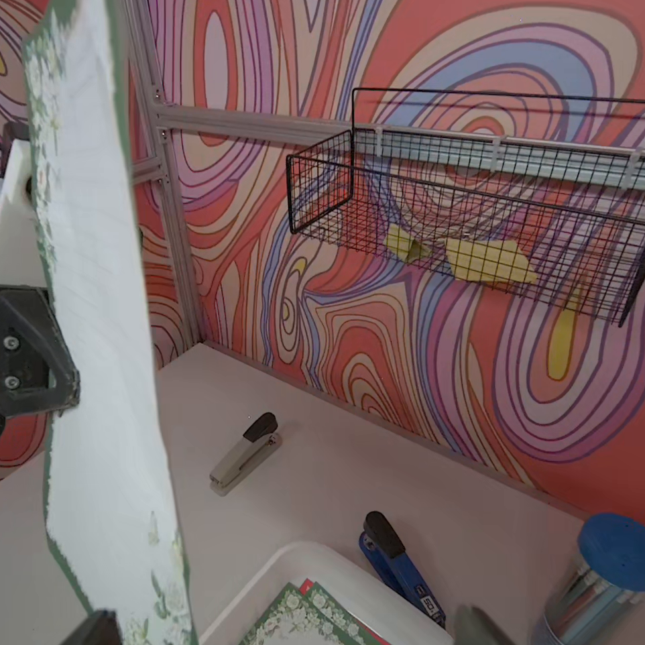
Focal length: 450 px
Robot, how far forward along the tool axis is the pencil tub at pixel x=617, y=570 from your fingertips (inches)?
approx. 8.8 inches
Camera view: the pencil tub at pixel x=617, y=570 left or right of the gripper?
right
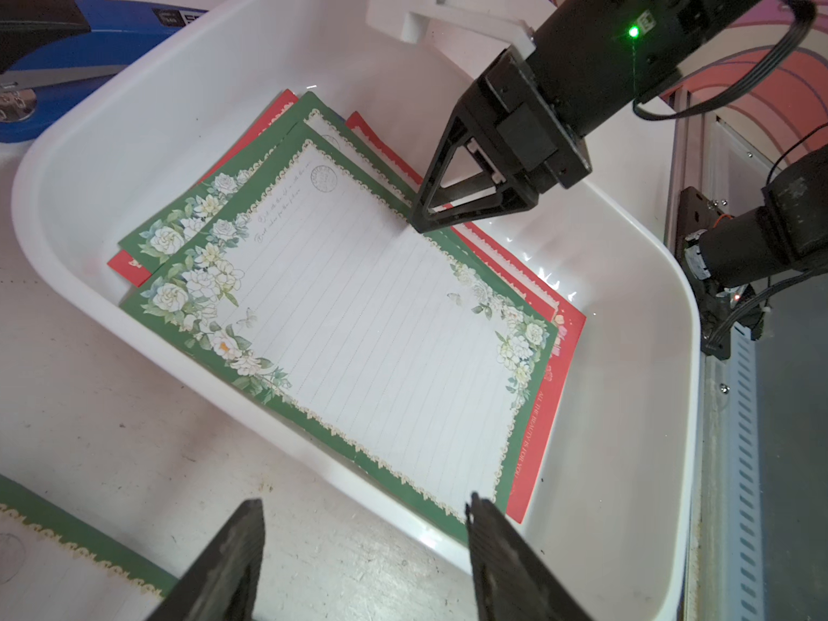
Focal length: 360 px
Robot, how far forward along the tool axis is the stationery paper at pixel x=349, y=316 from your fingertips (inches)?
approx. 6.0 inches
Camera view: the green-bordered sheet at pixel x=163, y=233 left or right of the gripper?
left
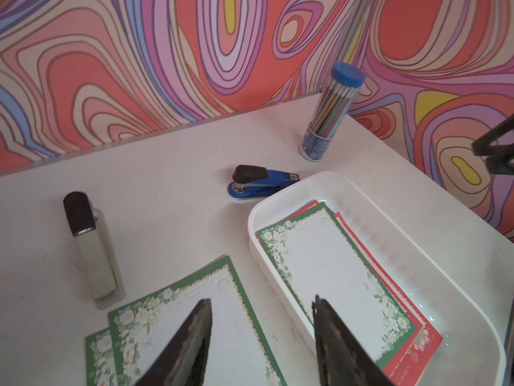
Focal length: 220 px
Robot, how far forward along the tool axis is the stationery paper at pixel x=98, y=342 from your fingertips (inches)?
approx. 3.6 inches
Camera view: the stationery paper at pixel x=98, y=342 left or right of the gripper?
left
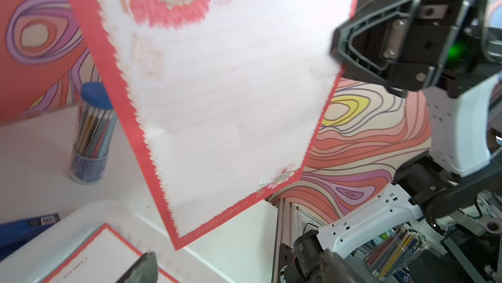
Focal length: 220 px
Robot, how far forward along the tool axis is the red-bordered sheet at pixel x=208, y=30 from your fingertips (inches)?
approx. 2.1 inches
Camera view: the pencil jar at pixel x=96, y=112 left or right of the gripper?
left
